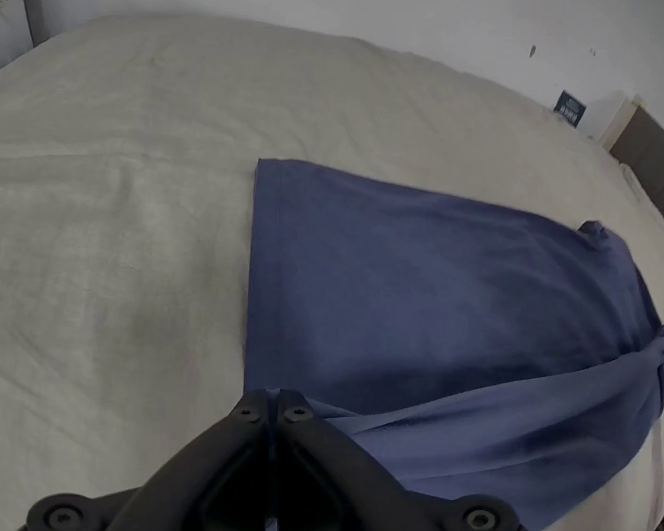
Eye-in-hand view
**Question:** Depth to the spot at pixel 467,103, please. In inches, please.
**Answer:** 21.2 inches

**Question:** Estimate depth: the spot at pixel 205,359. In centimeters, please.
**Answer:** 15.7 centimeters

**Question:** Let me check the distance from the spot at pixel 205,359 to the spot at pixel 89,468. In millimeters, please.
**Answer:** 95 millimeters

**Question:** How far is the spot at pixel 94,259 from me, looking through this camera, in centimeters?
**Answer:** 16.3 centimeters

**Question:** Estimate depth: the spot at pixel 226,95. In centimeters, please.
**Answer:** 31.3 centimeters

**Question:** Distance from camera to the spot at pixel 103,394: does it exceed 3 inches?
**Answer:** Yes

